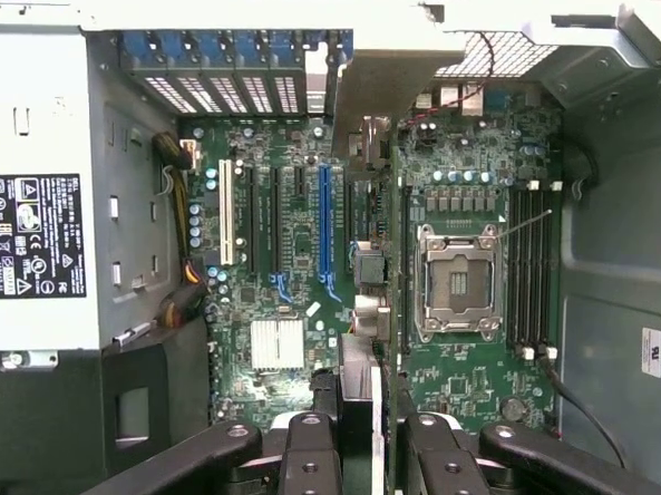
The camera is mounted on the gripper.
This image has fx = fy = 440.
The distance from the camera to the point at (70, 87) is 227 mm.
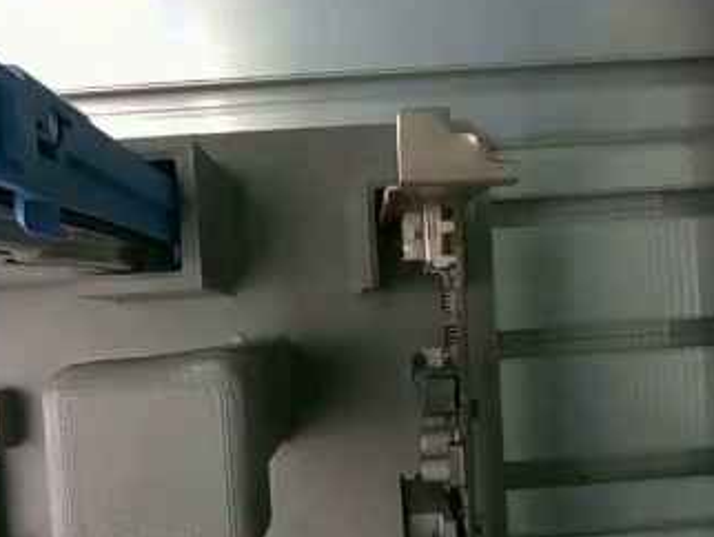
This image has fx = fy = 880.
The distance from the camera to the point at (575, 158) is 264 mm.
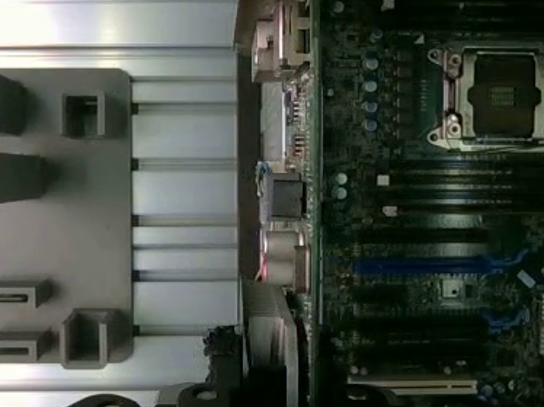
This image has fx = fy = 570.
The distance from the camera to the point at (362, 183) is 395 mm.
